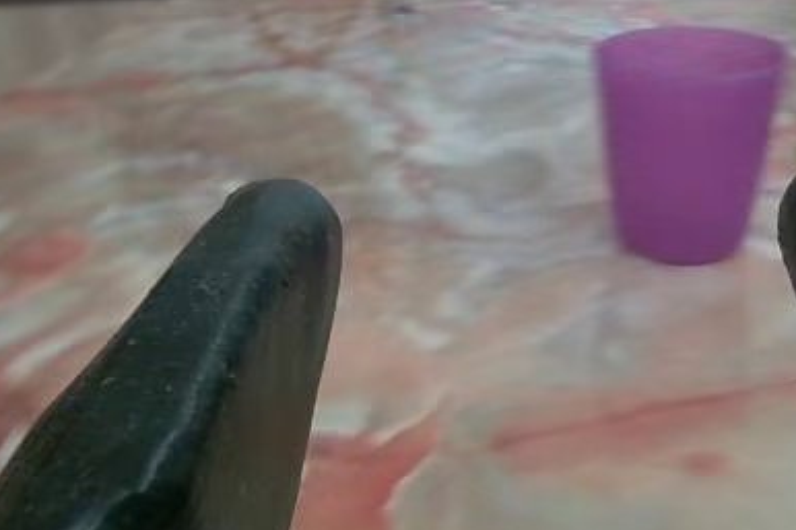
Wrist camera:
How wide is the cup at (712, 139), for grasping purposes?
2.3 inches
